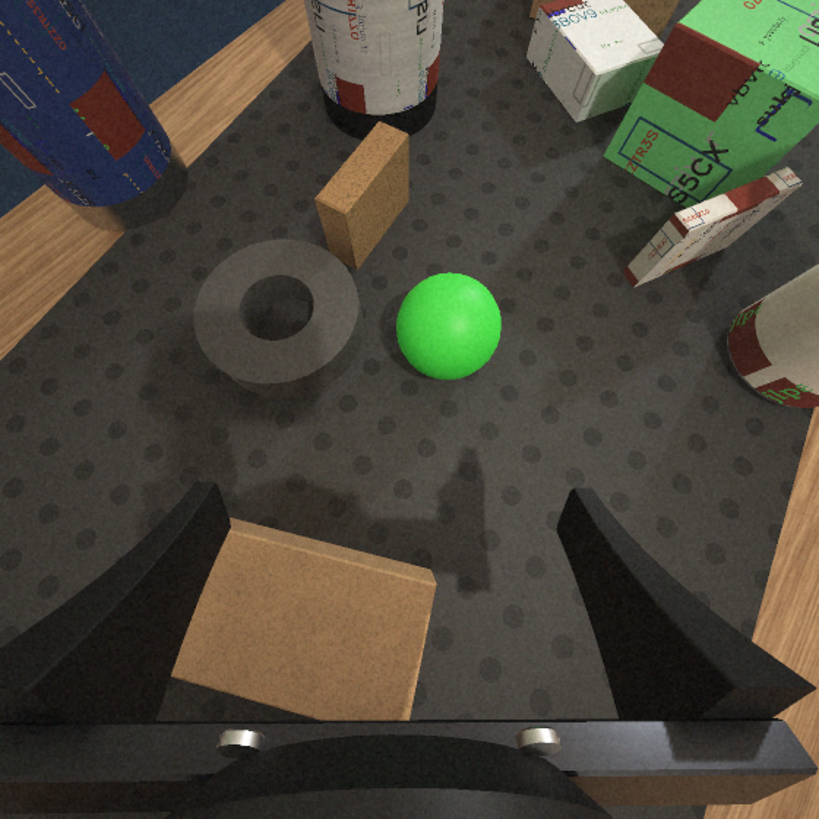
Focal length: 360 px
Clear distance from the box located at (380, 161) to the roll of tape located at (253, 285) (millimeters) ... 8
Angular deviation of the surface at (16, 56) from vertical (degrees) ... 0
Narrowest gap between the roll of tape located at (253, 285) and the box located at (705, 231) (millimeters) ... 133
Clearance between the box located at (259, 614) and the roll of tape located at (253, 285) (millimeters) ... 53
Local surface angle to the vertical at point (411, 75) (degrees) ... 0
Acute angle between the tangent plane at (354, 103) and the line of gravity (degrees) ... 0
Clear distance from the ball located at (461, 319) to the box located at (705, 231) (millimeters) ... 80
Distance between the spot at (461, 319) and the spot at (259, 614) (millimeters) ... 116
